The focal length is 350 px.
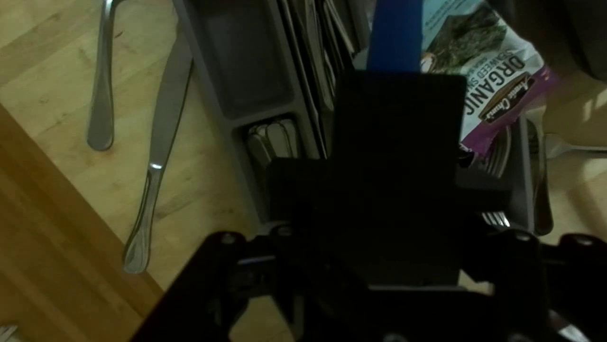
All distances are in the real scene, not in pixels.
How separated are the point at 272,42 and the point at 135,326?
56.96 inches

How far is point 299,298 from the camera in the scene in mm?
102

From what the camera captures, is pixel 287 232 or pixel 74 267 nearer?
pixel 287 232

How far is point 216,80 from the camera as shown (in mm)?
291

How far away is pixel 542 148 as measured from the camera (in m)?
0.356

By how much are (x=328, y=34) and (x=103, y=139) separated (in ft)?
0.725

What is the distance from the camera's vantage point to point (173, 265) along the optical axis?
0.359 m

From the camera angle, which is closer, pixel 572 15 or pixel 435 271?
pixel 435 271

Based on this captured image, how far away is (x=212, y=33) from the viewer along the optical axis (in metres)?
0.298

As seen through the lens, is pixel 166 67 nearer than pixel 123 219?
Yes

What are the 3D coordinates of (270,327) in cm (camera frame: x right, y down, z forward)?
(-4.0, 17.5, 39.2)

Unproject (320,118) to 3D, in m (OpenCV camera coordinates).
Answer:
(0.013, -0.048, 0.308)

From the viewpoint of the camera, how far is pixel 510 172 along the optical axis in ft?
1.088

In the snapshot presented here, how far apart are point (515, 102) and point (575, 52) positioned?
0.344 ft

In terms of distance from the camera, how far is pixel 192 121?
0.321 meters

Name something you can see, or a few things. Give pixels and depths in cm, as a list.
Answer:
- blue handle (394,38): 14.9 cm
- loose knife (160,109): 31.1 cm

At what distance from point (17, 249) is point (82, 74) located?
1.315m

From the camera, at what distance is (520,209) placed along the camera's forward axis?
13.33 inches
